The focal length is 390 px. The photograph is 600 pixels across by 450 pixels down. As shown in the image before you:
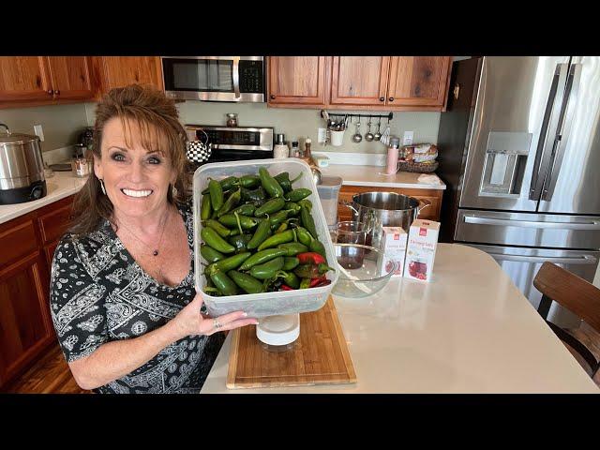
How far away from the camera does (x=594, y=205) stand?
270cm

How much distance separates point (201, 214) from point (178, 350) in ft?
1.51

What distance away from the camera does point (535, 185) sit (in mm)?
2654

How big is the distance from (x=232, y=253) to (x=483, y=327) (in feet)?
2.75

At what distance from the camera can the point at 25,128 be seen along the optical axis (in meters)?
3.00

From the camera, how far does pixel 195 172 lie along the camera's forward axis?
1.18m

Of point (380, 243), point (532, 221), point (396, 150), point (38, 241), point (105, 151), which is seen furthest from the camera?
point (396, 150)

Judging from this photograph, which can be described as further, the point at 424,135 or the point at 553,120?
the point at 424,135

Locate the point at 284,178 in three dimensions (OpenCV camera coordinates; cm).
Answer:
(-5, -14, 115)

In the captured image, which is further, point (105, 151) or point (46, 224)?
point (46, 224)

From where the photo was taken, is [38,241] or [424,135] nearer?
[38,241]

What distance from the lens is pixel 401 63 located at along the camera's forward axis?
3076 millimetres

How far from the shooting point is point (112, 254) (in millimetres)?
1156

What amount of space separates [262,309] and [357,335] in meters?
0.43

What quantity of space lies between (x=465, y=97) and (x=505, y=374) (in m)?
2.28

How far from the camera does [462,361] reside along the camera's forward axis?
3.52ft

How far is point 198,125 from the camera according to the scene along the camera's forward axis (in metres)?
3.72

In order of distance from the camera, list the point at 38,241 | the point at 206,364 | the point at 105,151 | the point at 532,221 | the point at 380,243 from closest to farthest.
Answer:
the point at 105,151, the point at 206,364, the point at 380,243, the point at 38,241, the point at 532,221

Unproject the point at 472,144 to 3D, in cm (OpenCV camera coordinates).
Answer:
(119, -55, 269)

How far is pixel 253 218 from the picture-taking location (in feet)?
3.40

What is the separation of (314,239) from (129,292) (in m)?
0.57

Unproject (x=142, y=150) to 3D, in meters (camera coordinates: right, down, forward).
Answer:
(-0.45, -0.21, 1.12)

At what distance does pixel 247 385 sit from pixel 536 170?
2513 millimetres
